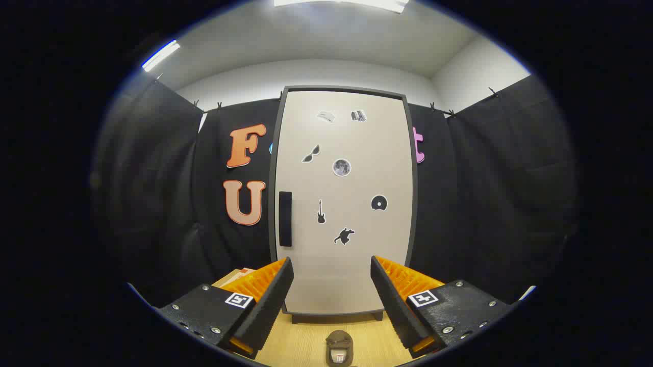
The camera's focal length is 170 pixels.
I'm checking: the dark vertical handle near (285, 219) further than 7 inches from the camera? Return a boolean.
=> True
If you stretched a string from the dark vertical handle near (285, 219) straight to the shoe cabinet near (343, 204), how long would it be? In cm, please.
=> Roughly 14.3 centimetres.
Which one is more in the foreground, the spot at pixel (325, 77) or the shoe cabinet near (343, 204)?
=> That would be the shoe cabinet near (343, 204).
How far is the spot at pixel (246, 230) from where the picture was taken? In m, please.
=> Around 0.915 metres.
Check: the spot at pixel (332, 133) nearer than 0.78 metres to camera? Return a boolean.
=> True
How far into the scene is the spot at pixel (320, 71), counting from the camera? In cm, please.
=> The spot at pixel (320, 71) sits about 105.0 centimetres away.
